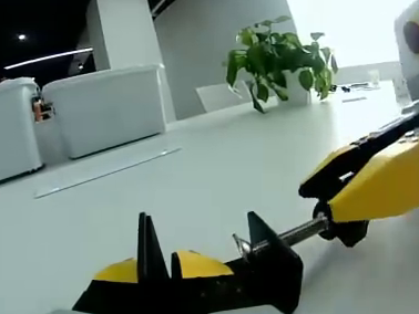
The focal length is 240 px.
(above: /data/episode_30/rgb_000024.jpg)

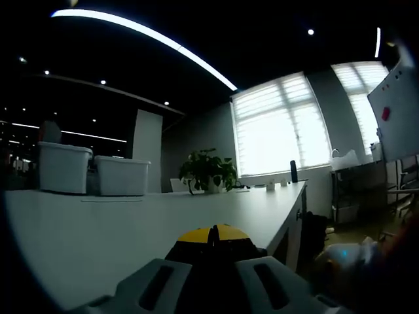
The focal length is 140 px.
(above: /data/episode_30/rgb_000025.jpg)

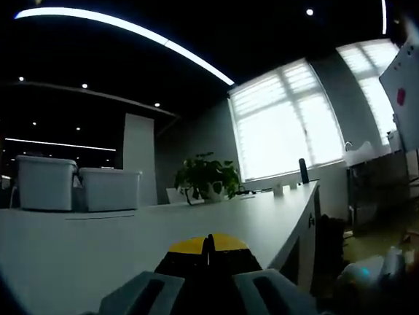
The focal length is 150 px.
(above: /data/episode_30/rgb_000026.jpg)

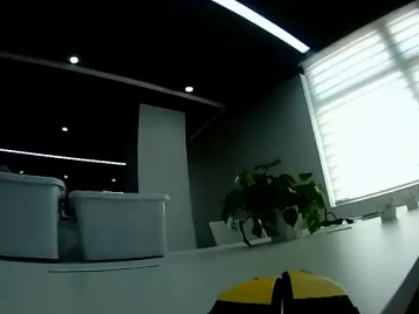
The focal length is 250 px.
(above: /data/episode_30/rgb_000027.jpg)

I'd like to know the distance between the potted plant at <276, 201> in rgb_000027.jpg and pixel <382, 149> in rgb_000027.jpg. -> I get 1712 mm.
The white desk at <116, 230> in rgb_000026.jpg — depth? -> Close to 291 mm.
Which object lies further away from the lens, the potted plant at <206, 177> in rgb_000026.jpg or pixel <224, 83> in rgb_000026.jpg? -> Pixel <224, 83> in rgb_000026.jpg is farther.
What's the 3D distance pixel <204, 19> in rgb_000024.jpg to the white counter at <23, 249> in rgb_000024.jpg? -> My estimate is 3592 mm.
